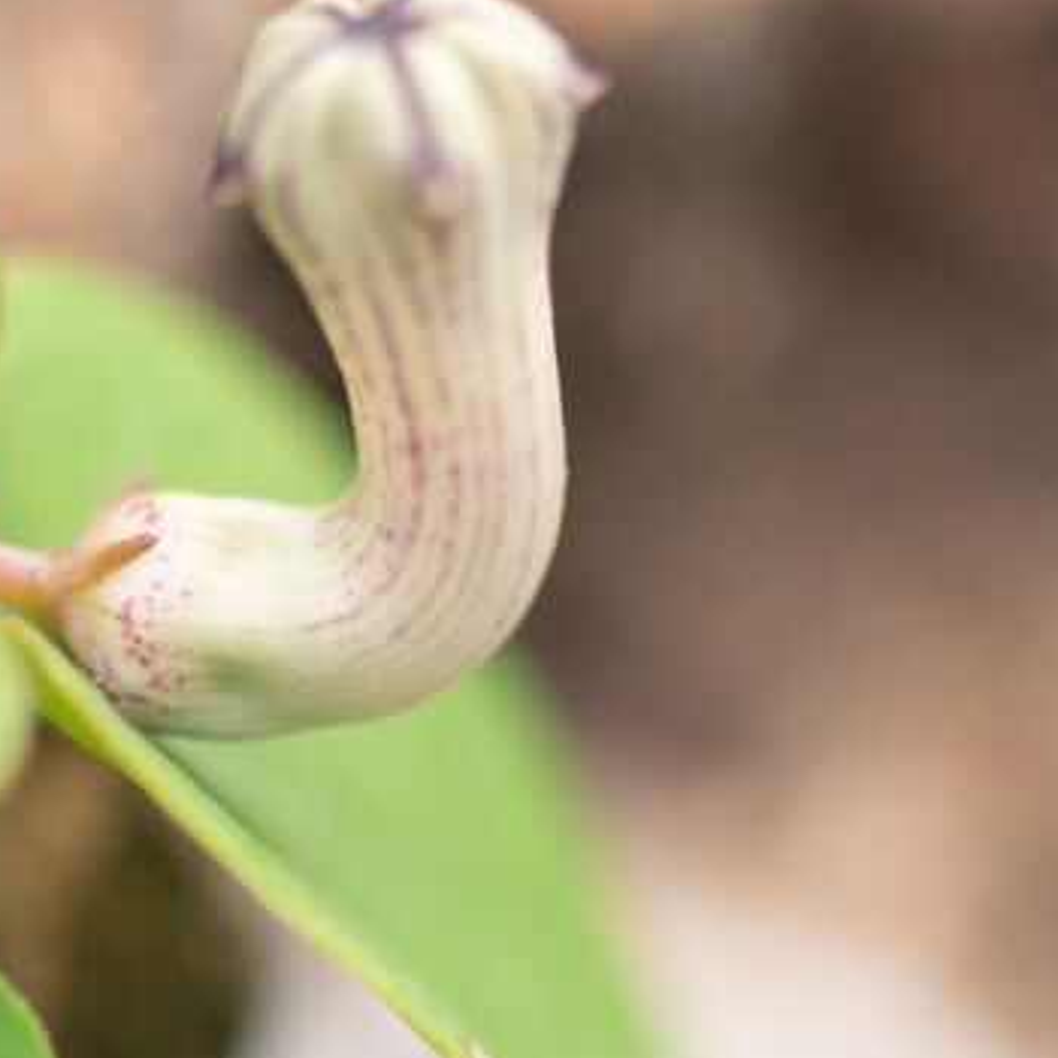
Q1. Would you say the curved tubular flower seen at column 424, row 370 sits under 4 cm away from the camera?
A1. nope

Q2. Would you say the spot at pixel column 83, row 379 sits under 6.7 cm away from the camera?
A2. nope

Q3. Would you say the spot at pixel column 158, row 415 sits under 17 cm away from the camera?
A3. yep

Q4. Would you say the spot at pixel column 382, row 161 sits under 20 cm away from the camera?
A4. yep

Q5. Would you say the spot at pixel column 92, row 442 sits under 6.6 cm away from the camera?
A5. nope

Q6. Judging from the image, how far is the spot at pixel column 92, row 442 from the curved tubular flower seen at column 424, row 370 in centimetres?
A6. Close to 2.1 cm.

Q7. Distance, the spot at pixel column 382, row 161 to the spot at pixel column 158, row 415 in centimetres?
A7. It comes to 2.7 cm.

